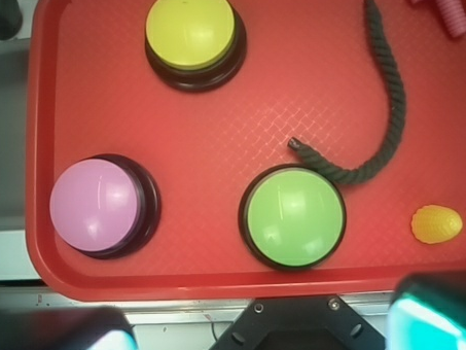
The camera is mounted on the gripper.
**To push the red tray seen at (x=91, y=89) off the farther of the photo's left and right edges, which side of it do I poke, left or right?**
left

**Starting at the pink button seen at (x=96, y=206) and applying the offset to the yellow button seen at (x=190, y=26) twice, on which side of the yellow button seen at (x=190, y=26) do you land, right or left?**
right

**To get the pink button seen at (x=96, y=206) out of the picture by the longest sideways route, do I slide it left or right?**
right

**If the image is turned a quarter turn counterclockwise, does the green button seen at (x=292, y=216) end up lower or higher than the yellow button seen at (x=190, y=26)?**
higher

